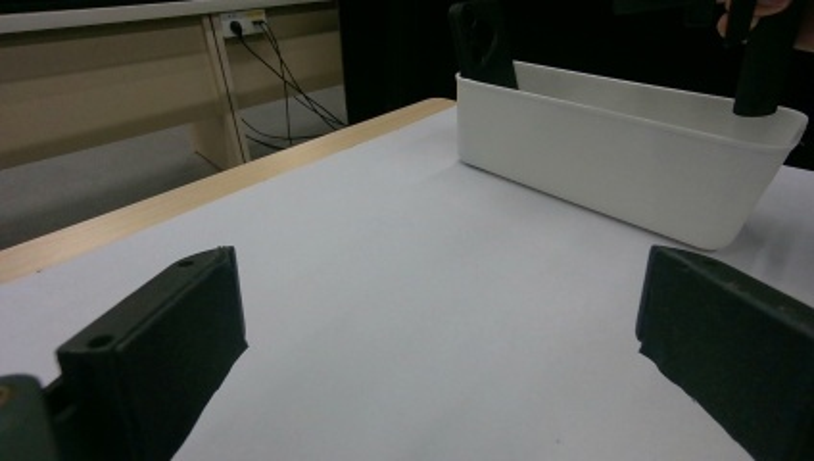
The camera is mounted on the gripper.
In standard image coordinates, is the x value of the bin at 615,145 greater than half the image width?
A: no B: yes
B

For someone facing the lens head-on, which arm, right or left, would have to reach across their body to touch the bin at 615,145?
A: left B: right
B

